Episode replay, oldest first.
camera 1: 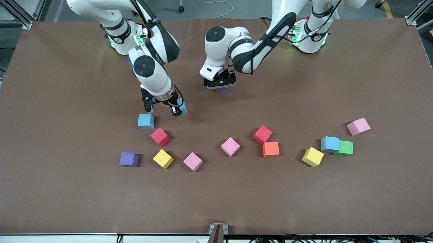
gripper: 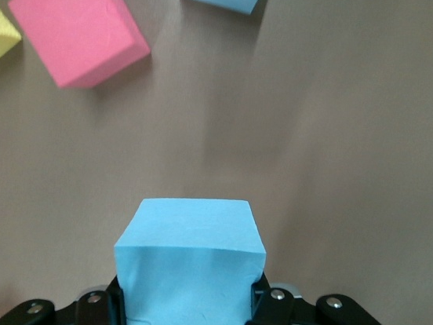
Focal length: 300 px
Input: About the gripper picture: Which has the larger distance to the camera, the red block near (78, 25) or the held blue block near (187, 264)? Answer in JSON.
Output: {"result": "red block"}
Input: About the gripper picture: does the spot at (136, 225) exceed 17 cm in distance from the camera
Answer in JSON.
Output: {"result": false}
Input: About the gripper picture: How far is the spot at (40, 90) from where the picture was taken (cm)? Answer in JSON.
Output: {"result_cm": 25.4}
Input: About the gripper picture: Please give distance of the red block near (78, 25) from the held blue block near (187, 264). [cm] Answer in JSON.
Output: {"result_cm": 16.1}
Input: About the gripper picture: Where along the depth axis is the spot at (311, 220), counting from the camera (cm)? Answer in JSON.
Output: {"result_cm": 28.6}
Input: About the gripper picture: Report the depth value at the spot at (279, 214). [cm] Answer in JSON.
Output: {"result_cm": 28.4}
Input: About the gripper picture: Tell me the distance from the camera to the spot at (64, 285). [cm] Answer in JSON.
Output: {"result_cm": 30.1}
